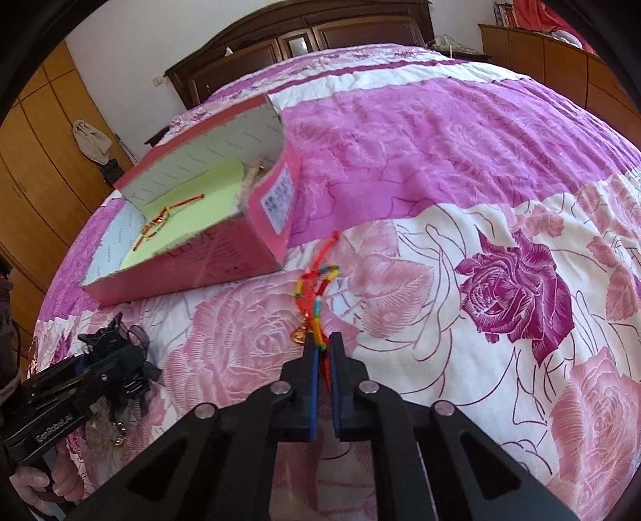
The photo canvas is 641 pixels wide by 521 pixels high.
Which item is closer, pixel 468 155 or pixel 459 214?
pixel 459 214

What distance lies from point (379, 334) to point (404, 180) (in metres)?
0.12

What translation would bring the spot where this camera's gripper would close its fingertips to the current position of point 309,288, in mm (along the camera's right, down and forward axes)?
(-8, -31, 12)

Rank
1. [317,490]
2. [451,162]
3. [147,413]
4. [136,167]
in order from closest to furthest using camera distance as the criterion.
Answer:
[317,490] → [147,413] → [451,162] → [136,167]

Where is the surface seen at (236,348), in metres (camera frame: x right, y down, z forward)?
(-0.049, 0.041, 0.134)

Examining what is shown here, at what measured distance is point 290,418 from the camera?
0.07 metres

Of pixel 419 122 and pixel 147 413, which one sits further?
pixel 419 122

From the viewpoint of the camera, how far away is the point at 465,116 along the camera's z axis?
222 mm

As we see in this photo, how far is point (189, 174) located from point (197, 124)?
7.5cm

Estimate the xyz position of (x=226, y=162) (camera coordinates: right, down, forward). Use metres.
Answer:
(-0.110, -0.136, 0.249)

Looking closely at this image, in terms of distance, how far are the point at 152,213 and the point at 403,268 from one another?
34.7 cm

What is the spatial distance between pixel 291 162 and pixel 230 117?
0.10m

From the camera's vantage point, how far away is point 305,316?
13.2cm

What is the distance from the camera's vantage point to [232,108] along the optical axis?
18.7cm

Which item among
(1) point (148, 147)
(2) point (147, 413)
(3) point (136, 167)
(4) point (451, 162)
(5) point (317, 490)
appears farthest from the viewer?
(1) point (148, 147)

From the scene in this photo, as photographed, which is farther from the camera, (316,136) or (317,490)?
(316,136)

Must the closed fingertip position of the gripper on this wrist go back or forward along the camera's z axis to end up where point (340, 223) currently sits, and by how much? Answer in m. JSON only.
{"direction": "forward", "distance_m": 0.034}

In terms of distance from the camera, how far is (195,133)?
20.8 cm

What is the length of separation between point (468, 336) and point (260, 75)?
5.137 feet

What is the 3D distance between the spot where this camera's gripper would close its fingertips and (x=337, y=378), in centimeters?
4.5

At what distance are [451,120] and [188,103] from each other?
205.7 cm

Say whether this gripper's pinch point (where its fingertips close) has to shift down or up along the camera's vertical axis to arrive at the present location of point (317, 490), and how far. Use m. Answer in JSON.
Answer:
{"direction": "down", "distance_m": 0.052}

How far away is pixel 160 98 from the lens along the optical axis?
1.29 meters

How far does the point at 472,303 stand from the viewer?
0.11 meters

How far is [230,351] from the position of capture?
0.13 meters

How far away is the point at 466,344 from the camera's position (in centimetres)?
9.8

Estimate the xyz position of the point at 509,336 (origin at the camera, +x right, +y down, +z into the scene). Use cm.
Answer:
(9.4, 2.8, 9.4)
